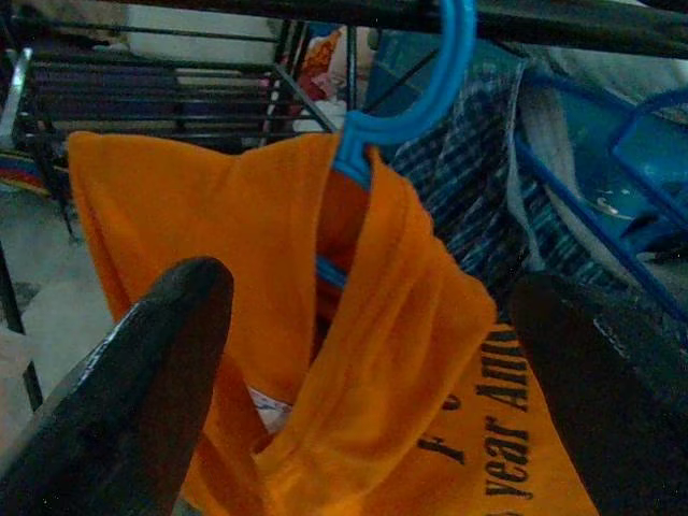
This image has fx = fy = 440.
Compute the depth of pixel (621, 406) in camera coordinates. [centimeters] 6.6 cm.
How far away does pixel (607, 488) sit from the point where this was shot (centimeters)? About 7.0 cm from the camera.
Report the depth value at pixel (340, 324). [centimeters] Close to 16.7 cm.
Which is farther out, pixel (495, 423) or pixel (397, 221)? Probably pixel (495, 423).
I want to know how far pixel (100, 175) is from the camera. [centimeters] 17.5 cm, roughly.
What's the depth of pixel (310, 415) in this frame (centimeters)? 17.9 cm or so.
